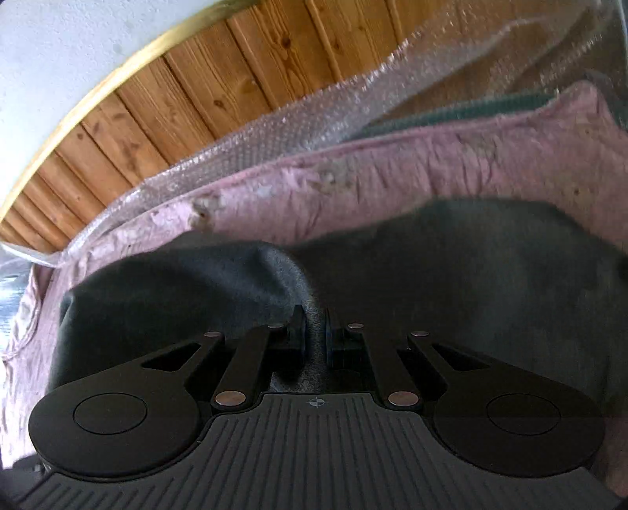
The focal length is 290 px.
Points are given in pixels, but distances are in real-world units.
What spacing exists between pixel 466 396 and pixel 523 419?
1.5 centimetres

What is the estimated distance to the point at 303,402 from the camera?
2.29 inches

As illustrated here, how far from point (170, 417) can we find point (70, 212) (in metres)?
0.529

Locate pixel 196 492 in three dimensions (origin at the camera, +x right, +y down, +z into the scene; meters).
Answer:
(-0.020, 0.037, 0.033)

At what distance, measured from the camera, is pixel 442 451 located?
0.136 feet

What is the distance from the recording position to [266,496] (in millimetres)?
35

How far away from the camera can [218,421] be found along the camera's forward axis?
1.93 inches

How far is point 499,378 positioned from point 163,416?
0.251 ft

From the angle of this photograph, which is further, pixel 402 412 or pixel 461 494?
pixel 402 412

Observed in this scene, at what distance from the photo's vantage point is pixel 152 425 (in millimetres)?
45

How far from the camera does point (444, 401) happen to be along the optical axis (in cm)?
5.3

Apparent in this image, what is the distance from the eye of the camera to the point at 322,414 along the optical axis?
0.175 feet

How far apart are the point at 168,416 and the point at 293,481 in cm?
2.9

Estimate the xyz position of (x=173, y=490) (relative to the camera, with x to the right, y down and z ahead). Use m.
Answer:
(-0.024, 0.037, 0.032)

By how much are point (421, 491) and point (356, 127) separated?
0.338m

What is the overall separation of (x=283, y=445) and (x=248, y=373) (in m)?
0.026

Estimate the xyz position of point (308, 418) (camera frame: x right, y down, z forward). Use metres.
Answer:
(-0.002, 0.031, 0.052)

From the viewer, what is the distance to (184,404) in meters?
0.052

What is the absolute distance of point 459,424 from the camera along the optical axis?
0.153ft
